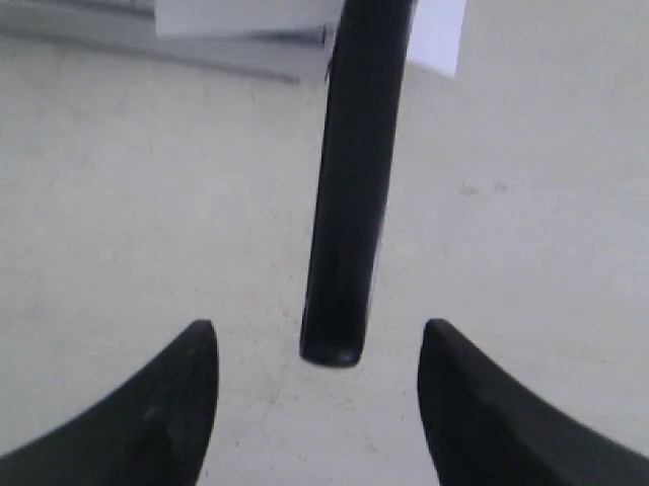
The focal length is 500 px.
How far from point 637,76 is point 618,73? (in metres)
They're about 0.009 metres apart.

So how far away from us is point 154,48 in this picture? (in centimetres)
About 20.8 centimetres.

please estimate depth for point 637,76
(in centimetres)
About 23.3 centimetres.

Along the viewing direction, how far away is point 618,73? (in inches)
The camera is 9.2 inches from point 618,73.

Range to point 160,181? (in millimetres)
I'd say 222 millimetres.

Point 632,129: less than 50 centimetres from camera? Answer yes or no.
yes

